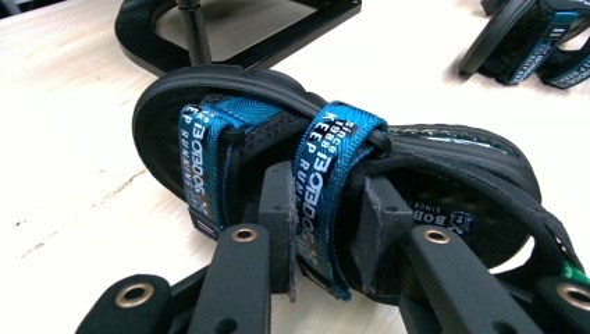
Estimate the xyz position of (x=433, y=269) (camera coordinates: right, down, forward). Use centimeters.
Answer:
(2.8, 2.0, 6.0)

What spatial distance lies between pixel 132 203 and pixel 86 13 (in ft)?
1.048

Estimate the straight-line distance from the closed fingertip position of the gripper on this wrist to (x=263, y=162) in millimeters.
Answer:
24

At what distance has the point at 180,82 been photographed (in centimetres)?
11.5

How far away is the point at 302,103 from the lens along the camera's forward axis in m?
0.107

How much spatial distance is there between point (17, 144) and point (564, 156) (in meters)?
0.427

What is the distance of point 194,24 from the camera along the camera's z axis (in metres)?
0.221

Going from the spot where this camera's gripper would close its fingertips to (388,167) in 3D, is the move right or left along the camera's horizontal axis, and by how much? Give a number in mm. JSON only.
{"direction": "right", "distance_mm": 19}

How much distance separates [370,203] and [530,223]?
0.046 metres

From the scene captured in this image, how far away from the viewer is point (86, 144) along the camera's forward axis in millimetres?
233

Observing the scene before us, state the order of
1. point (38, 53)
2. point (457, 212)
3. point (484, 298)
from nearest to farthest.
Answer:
point (484, 298) → point (457, 212) → point (38, 53)

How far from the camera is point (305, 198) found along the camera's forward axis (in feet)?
0.310

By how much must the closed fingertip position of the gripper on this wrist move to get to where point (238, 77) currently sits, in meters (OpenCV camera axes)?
(-0.031, -0.042, 0.001)

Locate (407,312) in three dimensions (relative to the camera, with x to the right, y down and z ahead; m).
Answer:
(0.027, 0.035, 0.072)

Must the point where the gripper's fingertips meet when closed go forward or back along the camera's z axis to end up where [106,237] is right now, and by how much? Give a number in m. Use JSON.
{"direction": "forward", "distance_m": 0.071}

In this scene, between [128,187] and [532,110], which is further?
[532,110]

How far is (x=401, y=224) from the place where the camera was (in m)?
0.075

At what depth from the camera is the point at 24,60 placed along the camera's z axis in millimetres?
304

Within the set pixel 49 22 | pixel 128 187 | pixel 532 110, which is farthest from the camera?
pixel 49 22

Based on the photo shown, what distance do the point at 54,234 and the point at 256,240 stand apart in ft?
0.597

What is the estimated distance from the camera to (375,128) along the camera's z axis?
0.307 feet

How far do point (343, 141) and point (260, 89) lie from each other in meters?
0.039

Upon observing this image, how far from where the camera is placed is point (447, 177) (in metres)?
0.092

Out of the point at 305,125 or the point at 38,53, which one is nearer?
the point at 305,125

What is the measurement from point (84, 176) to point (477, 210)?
0.239 m

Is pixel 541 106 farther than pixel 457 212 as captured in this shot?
Yes

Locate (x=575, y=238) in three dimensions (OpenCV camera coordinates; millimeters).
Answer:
(178, 45, 191)
